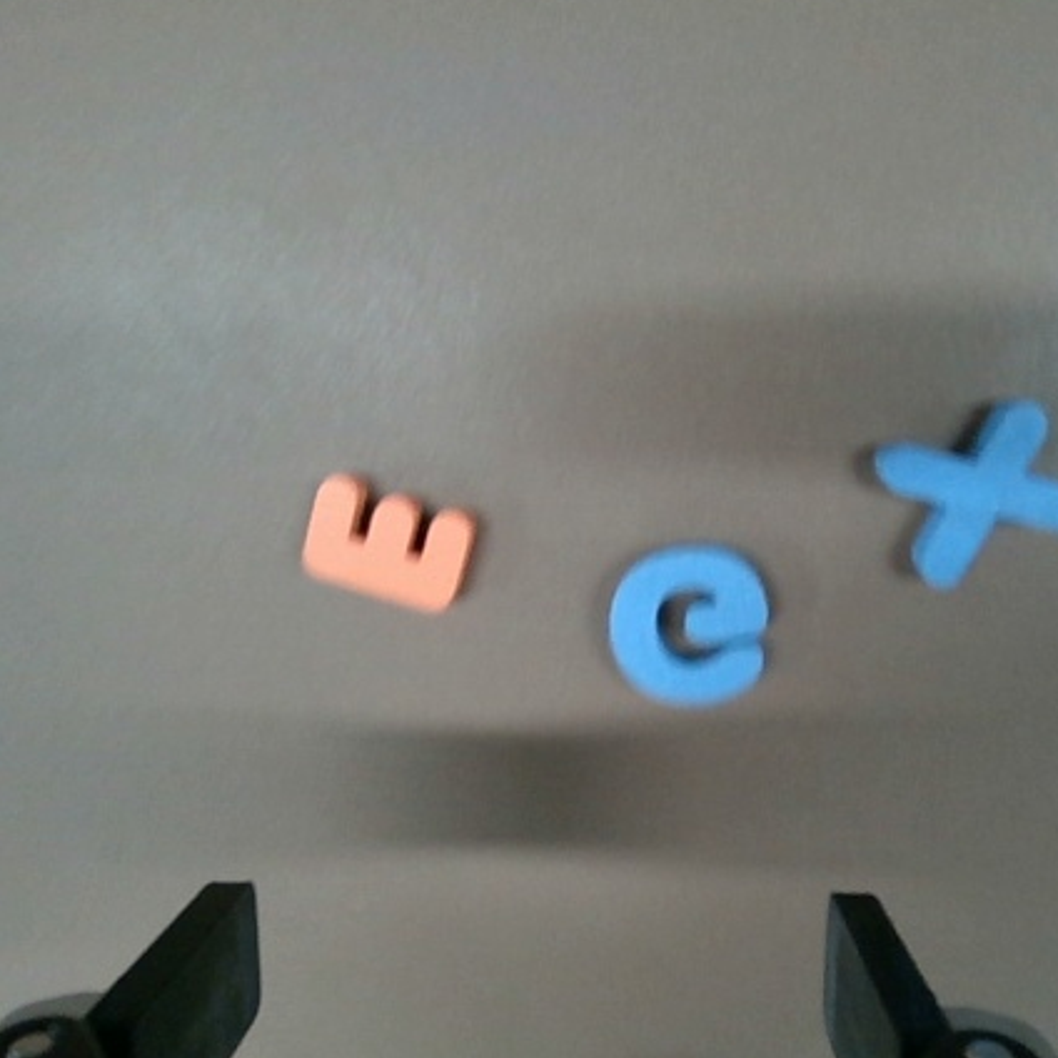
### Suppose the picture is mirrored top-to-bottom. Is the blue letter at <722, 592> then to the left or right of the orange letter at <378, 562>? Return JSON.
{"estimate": "right"}

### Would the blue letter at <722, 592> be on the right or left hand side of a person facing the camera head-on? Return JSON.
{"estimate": "left"}

